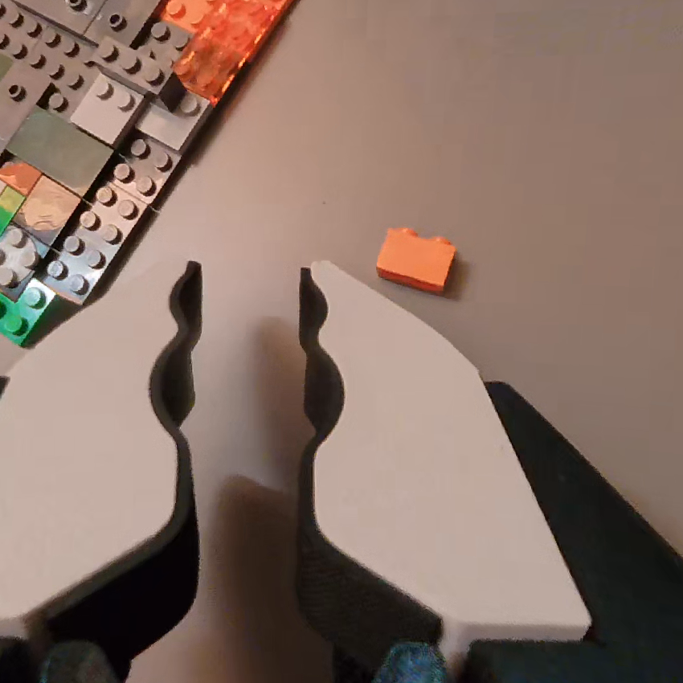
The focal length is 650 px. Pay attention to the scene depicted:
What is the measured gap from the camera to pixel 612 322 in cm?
15.3

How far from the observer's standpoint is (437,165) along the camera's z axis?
0.164 m

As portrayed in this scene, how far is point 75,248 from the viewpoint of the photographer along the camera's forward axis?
0.545 ft

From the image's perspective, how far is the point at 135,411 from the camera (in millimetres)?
85

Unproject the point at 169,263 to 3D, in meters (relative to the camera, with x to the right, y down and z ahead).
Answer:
(-0.033, -0.015, 0.117)

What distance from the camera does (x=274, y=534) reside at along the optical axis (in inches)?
6.02

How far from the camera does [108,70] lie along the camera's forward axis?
6.43 inches

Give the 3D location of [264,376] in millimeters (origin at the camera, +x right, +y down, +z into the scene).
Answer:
(-21, 8, 160)

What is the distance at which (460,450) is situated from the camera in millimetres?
86

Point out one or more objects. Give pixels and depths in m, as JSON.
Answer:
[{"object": "loose orange brick", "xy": [416, 257], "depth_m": 0.152}, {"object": "grey table", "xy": [570, 86], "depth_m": 0.163}]

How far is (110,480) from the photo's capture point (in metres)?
0.075

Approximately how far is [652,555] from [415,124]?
121 millimetres
